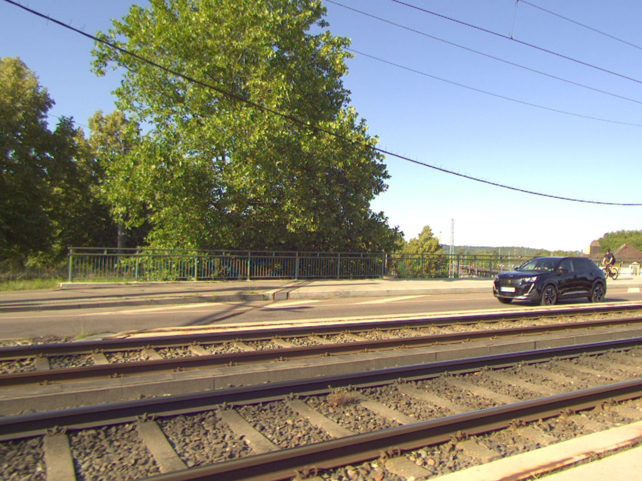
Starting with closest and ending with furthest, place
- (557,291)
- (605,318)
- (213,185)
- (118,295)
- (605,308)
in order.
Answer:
1. (605,318)
2. (605,308)
3. (118,295)
4. (557,291)
5. (213,185)

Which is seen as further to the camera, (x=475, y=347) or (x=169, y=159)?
(x=169, y=159)

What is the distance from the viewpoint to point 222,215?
20.5m

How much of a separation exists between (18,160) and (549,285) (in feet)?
93.0

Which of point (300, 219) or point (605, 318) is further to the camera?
point (300, 219)

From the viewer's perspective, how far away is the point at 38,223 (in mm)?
30178

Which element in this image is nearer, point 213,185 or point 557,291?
point 557,291

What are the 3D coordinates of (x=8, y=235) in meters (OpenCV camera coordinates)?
(-18.05, -0.30, 28.88)

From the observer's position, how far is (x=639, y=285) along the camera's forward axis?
24.5 m

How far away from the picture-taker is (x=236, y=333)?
7.75 meters

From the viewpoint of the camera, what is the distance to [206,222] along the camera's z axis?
20895 mm

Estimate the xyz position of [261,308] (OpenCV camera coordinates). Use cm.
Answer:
(-151, 167, 1281)

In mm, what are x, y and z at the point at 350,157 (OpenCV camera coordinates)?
(1223, -3400, 21536)

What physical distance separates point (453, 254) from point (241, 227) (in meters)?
12.7

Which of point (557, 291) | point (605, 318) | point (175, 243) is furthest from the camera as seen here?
point (175, 243)

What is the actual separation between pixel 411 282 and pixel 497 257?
11101mm

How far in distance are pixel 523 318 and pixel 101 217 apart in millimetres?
32011

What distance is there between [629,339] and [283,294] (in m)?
10.9

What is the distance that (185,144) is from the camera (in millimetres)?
20864

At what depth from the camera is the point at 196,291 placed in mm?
15687

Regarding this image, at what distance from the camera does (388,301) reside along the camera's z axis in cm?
1507

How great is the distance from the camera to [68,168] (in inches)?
1273

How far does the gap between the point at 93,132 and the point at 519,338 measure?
117ft
